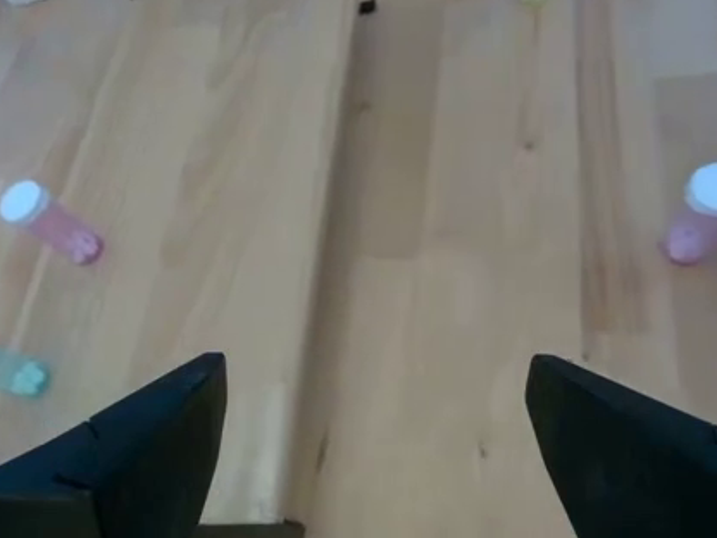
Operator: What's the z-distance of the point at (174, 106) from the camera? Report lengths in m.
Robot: The depth is 0.398 m.
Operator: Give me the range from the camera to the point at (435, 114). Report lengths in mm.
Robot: 405 mm or so.
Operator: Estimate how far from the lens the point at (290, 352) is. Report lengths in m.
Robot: The camera is 0.297 m from the point at (290, 352).
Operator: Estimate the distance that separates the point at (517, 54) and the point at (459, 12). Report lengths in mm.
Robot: Around 64 mm, point to point.
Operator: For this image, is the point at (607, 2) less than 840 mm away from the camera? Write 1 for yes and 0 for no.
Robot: 1
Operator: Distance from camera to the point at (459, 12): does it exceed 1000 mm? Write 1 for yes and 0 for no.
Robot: 0
